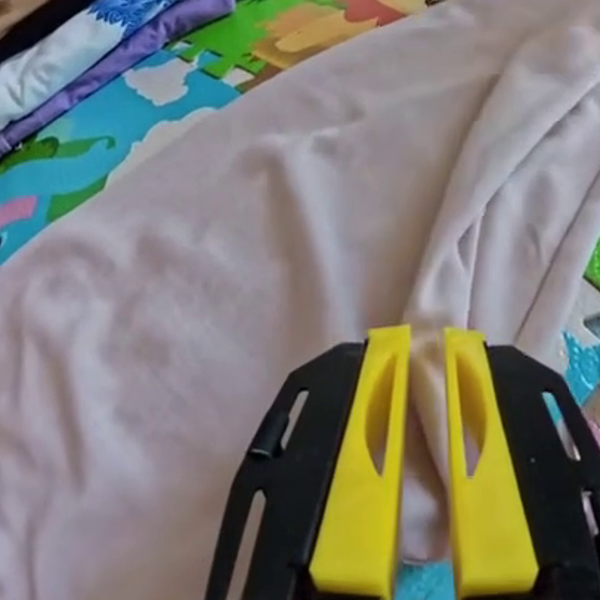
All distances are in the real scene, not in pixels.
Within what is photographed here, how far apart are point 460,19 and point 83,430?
498 millimetres

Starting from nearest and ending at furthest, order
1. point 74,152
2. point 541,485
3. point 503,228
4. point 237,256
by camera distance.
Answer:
1. point 541,485
2. point 503,228
3. point 237,256
4. point 74,152

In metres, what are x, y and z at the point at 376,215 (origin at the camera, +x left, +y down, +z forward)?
(-0.050, -0.058, 0.277)

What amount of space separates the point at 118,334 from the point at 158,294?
3.8 cm

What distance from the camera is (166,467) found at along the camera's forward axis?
22.4cm

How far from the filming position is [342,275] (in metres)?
0.262

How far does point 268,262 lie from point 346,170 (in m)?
0.092

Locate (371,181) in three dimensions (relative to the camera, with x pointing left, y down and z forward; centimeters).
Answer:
(-4.9, -8.6, 29.3)

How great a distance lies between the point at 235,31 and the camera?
20.03 inches

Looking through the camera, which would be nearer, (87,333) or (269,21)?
(87,333)

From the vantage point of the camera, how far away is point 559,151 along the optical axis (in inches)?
10.40

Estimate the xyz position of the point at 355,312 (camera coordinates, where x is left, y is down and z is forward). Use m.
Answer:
(-0.033, 0.007, 0.249)

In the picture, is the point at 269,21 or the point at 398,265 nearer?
the point at 398,265

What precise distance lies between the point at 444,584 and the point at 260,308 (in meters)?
0.193

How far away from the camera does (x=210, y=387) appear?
0.244m

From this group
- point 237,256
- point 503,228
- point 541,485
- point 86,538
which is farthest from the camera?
point 237,256

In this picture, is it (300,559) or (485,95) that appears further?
(485,95)

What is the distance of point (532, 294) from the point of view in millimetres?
226

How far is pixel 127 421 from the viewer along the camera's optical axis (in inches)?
9.50

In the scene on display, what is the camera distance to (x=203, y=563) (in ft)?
0.631

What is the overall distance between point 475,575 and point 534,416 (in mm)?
39

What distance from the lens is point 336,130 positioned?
330 millimetres
